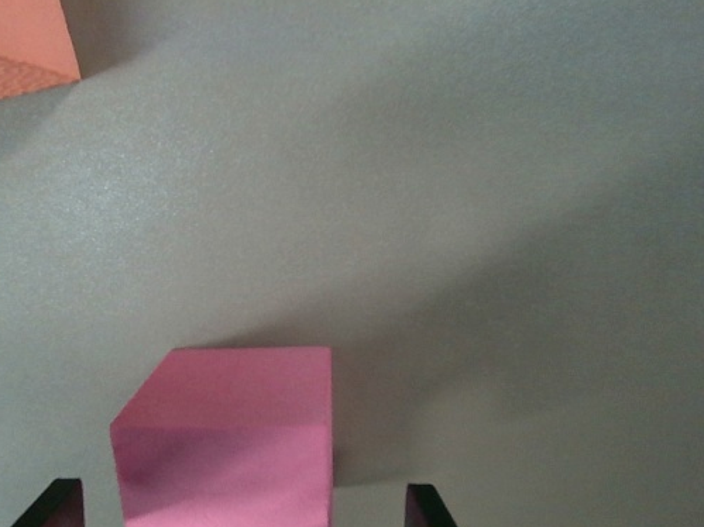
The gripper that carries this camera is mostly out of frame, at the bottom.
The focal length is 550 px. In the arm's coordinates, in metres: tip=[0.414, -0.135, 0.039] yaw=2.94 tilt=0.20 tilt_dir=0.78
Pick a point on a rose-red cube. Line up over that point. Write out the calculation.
Rose-red cube: pixel (229, 503)
Where the gripper would land: (245, 511)
Gap right in the image: about -0.002 m
Gap up in the image: about 0.010 m
Image right, in the arm's axes = (cos(yaw), sin(yaw)) = (cos(2.94), sin(2.94)) = (-0.980, 0.200)
Image up, in the arm's axes = (-sin(yaw), cos(yaw)) = (-0.200, -0.980)
Move = gap right * image right + gap up * image up = -0.002 * (-0.980, 0.200) + 0.010 * (-0.200, -0.980) = (0.000, -0.010) m
Goal = tip + move = (0.414, -0.135) + (0.000, -0.010) = (0.414, -0.145) m
Distance to move = sqrt(0.000^2 + (-0.010)^2) = 0.010 m
Already lined up (within 0.02 m)? 0.010 < 0.02, so yes
